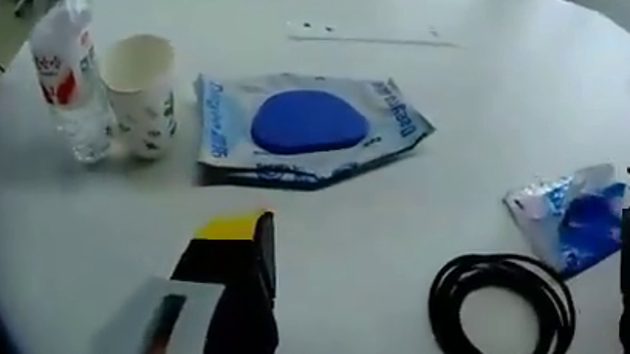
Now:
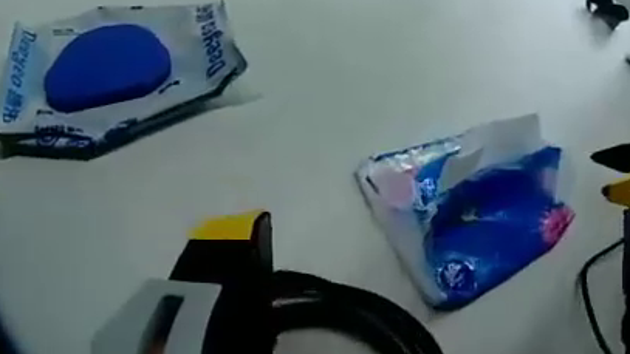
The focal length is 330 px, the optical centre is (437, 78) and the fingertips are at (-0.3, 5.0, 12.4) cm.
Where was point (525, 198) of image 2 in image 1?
[604, 215]
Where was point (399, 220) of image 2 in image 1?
[537, 226]
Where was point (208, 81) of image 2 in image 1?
[404, 139]
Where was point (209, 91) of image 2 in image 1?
[407, 147]
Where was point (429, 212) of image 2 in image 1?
[561, 214]
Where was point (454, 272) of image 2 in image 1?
[566, 257]
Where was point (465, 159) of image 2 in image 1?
[575, 186]
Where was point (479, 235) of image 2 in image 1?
[579, 236]
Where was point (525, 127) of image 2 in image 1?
[605, 171]
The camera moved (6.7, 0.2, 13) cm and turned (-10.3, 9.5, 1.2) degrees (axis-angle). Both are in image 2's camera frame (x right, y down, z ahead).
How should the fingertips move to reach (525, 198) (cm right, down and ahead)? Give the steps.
Match in image 1: (604, 215)
Lens distortion: too large to triangulate
Depth by eye ≈ 21.7 cm
Right of the camera ≈ 6.2 cm
Down from the camera ≈ 8.6 cm
Offset = (right, down, depth) − fingertips = (6.2, 8.6, 21.7) − (-0.3, 5.0, 12.4) = (6.5, 3.6, 9.3) cm
Between the fingers? no
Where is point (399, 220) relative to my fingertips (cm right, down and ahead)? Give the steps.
Match in image 1: (537, 226)
Lens distortion: too large to triangulate
Depth by eye ≈ 17.0 cm
Right of the camera ≈ -2.1 cm
Down from the camera ≈ 7.9 cm
Offset = (right, down, depth) − fingertips = (-2.1, 7.9, 17.0) − (-0.3, 5.0, 12.4) = (-1.8, 2.9, 4.6) cm
Between the fingers? no
